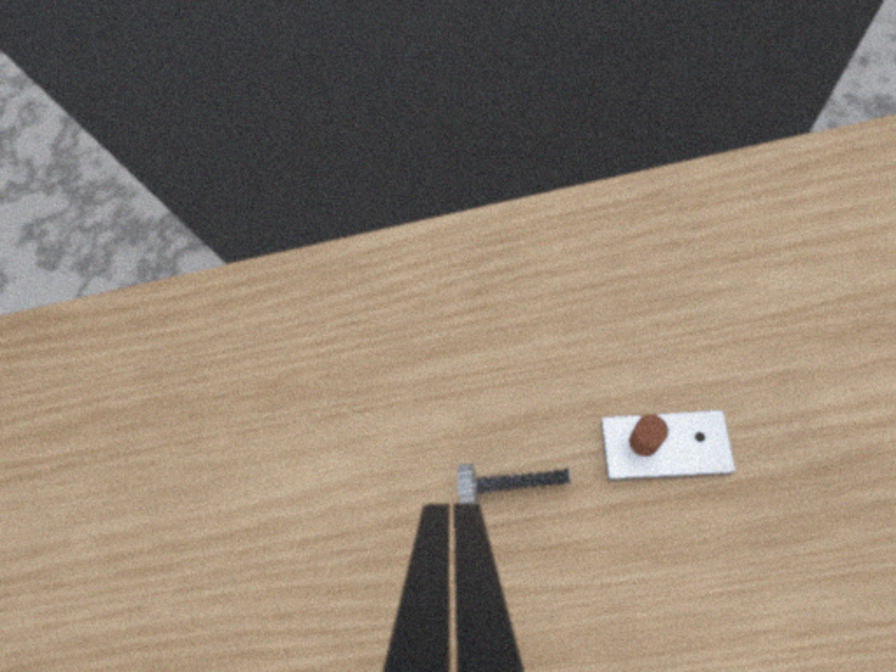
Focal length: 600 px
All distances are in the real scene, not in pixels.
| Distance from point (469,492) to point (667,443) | 10.5 centimetres |
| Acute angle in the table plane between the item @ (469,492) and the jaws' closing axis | 4 degrees |
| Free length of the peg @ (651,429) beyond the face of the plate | 2.8 centimetres |
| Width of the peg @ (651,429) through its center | 1.6 centimetres |
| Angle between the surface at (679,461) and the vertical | 90 degrees |
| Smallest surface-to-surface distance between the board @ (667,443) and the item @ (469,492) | 1.9 centimetres |
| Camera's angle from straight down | 24 degrees |
